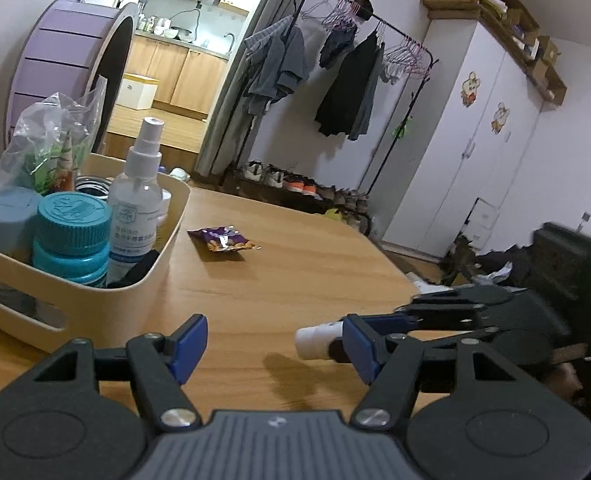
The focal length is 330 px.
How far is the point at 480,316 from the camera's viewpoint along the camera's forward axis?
21.0 centimetres

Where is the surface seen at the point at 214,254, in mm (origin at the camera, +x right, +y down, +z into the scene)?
(-87, 16, 349)

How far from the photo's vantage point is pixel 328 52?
1.776 m

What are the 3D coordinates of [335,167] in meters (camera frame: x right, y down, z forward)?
(0.296, -0.524, 2.370)

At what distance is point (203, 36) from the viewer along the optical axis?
3.205 m

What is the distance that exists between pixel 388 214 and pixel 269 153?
2.985 ft

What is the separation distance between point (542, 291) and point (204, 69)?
139.97 inches

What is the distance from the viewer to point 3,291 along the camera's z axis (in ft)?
0.455

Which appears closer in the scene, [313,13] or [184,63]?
[313,13]

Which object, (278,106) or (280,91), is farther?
(278,106)

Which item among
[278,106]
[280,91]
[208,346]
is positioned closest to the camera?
[208,346]

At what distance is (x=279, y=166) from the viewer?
7.286ft

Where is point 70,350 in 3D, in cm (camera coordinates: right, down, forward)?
(-6.4, 3.2, 7.6)

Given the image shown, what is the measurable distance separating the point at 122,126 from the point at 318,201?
1485 millimetres

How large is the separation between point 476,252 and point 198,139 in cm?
256.0

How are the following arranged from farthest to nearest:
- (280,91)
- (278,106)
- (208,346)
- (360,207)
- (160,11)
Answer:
(160,11) > (360,207) > (278,106) > (280,91) > (208,346)

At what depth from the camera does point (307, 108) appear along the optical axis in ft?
6.892

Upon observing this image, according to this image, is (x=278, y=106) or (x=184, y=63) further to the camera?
(x=184, y=63)

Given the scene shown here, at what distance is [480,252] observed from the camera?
2.683 m

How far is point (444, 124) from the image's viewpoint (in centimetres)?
196.1

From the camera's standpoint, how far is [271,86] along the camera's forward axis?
5.416 feet

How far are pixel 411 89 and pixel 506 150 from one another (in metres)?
0.963

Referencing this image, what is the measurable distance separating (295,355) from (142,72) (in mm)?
3530
